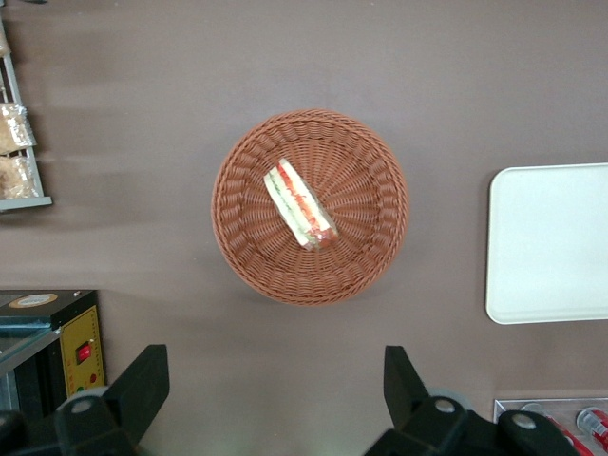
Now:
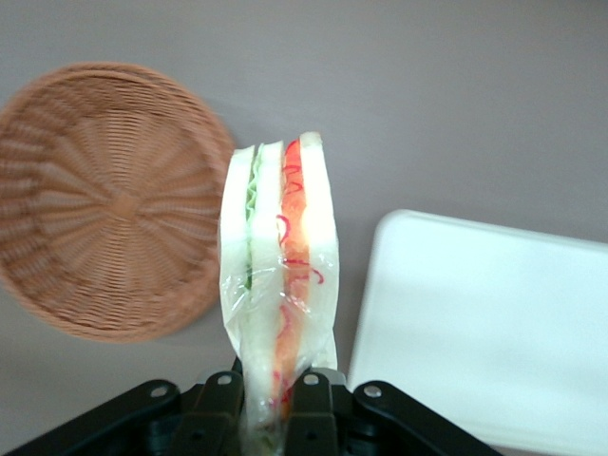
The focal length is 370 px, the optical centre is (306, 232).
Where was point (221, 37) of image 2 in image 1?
[353, 72]
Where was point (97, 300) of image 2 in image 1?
[303, 279]
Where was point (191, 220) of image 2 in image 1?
[358, 209]
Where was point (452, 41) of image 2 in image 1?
[522, 36]
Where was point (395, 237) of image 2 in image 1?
[503, 188]
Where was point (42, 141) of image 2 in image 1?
[245, 176]
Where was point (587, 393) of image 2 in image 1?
out of view
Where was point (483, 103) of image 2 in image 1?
[551, 76]
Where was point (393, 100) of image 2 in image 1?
[485, 90]
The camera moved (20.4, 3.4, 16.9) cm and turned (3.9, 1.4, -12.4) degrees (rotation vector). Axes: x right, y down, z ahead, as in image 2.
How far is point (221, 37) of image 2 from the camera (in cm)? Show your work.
Same point in image 1: (353, 72)
Lens distortion: small
With the camera's turn undone = (353, 72) rotated by (-3.9, -1.4, 12.4) degrees = (372, 114)
Disparity in x = 372 − 221 = 151 px
Pixels from centre = 372 − 306 = 66 px
Depth = (focal length × move right − pixels from centre × move ahead) ÷ disparity = (370 × 20.4 − 66 × 16.9) ÷ 151 = (7548 − 1115.4) ÷ 151 = 6432.6 ÷ 151 = 42.6 cm
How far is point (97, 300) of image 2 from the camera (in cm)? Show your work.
Same point in image 1: (303, 279)
Lens distortion: small
With the camera's turn undone = (303, 279) rotated by (-3.9, -1.4, 12.4) degrees = (281, 302)
Disparity in x = 281 − 97 = 184 px
Pixels from centre = 281 − 306 = -25 px
Depth = (focal length × move right − pixels from centre × move ahead) ÷ disparity = (370 × 20.4 − (-25) × 16.9) ÷ 184 = (7548 − (-422.5)) ÷ 184 = 7970.5 ÷ 184 = 43.3 cm
